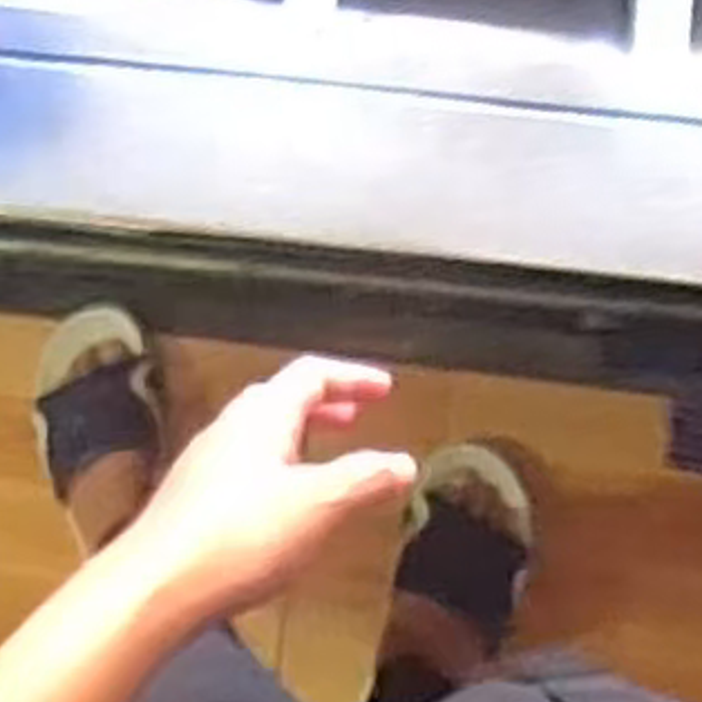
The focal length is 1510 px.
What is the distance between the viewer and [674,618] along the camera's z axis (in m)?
1.317

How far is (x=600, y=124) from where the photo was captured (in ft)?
2.432

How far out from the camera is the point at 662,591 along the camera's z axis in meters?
1.313

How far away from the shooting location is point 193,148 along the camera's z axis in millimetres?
733

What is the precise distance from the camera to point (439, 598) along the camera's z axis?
1252 millimetres

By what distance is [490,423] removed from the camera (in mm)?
1321

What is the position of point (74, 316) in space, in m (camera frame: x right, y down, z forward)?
(-0.240, -0.030, 1.311)

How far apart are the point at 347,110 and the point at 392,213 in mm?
55

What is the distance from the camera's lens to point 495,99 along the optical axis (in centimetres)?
73.8

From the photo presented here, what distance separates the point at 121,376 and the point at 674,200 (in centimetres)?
64.9

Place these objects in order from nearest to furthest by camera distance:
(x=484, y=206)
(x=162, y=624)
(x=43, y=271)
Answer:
(x=162, y=624) < (x=484, y=206) < (x=43, y=271)

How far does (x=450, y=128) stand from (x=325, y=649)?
0.705 metres

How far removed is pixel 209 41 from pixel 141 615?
0.354 m

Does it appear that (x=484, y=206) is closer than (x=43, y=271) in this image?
Yes

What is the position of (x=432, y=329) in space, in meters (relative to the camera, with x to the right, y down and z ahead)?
(0.075, -0.020, 1.401)

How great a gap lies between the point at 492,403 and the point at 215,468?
82.0cm

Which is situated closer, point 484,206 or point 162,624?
point 162,624

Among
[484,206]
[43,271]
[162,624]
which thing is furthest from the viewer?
[43,271]

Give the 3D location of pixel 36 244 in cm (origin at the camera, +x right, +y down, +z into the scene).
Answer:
(-28.3, -9.5, 134.7)

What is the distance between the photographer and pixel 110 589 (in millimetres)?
476

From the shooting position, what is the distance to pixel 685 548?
1.309 metres

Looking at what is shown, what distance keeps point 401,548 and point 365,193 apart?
1.907 feet
